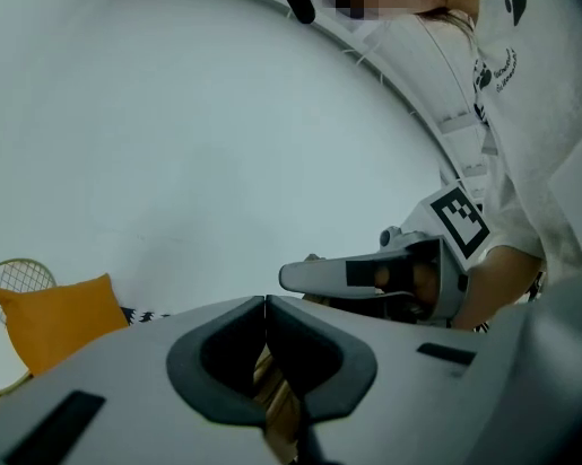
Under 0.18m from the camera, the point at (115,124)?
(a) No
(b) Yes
a

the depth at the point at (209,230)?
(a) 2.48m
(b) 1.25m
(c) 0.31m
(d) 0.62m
d

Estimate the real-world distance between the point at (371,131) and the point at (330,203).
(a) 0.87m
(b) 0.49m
a

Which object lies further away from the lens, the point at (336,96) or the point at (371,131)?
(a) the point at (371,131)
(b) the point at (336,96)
a

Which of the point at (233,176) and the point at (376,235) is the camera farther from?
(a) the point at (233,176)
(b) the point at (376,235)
b

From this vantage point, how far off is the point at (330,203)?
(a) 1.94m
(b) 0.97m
b

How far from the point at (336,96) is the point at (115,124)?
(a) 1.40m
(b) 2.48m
a

